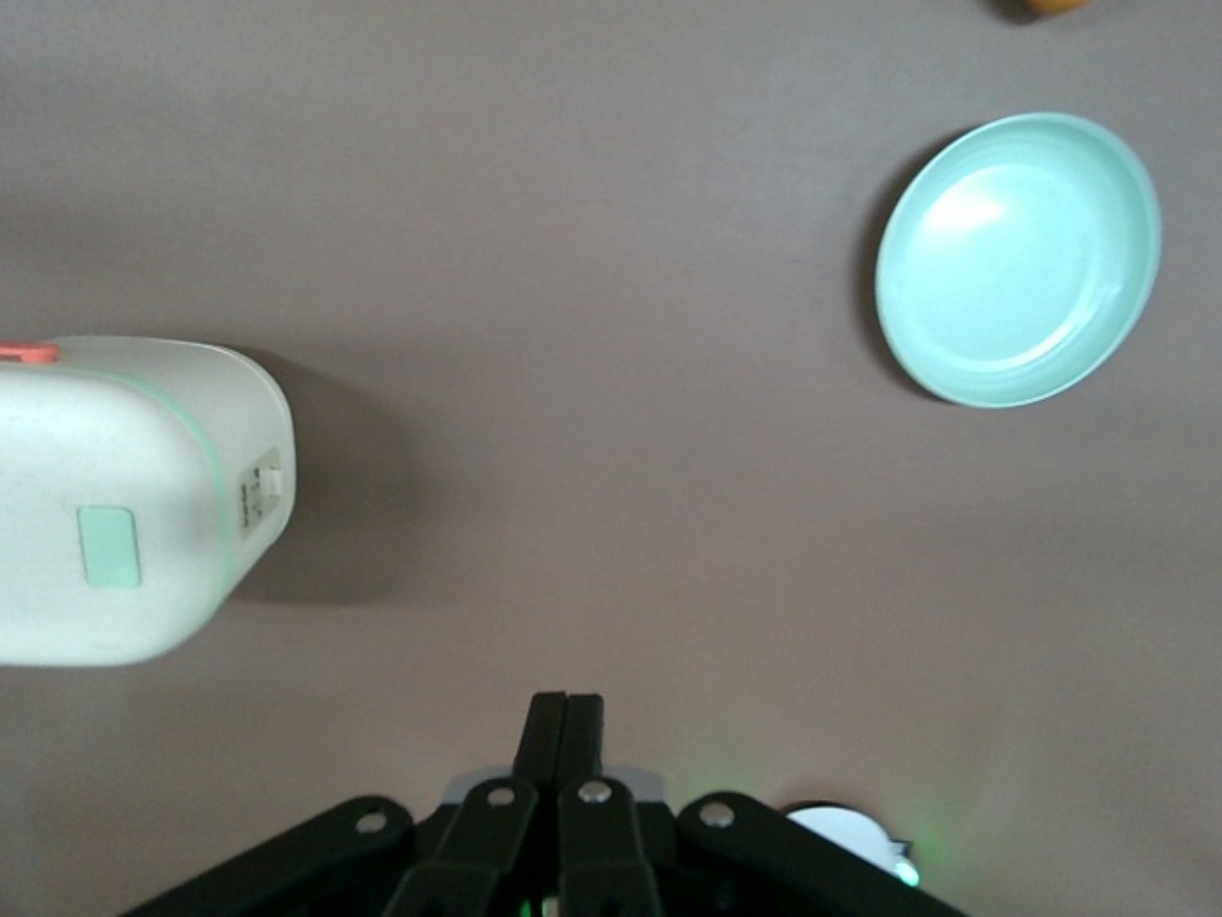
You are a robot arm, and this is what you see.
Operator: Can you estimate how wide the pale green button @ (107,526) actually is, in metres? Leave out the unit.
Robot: 0.026
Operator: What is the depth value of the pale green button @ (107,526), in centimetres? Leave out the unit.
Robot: 36.4
